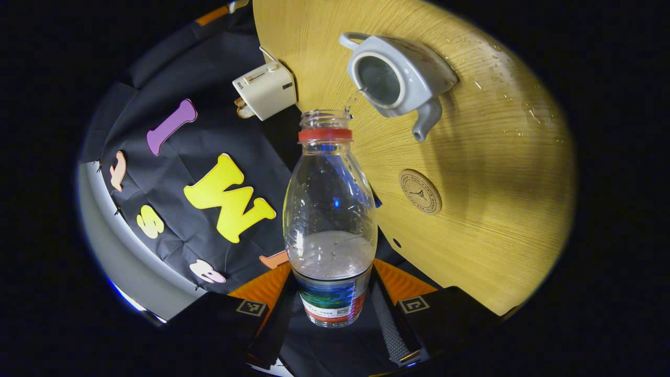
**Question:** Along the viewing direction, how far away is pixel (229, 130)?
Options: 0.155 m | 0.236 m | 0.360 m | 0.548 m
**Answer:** 0.548 m

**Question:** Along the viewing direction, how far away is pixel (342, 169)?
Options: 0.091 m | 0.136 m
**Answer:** 0.091 m

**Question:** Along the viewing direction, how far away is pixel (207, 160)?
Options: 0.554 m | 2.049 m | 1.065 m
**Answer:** 0.554 m

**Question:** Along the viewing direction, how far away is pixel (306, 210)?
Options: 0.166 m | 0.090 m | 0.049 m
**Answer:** 0.090 m

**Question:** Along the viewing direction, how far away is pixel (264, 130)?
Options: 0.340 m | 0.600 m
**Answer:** 0.600 m

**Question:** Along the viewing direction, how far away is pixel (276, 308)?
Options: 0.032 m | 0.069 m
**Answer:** 0.069 m

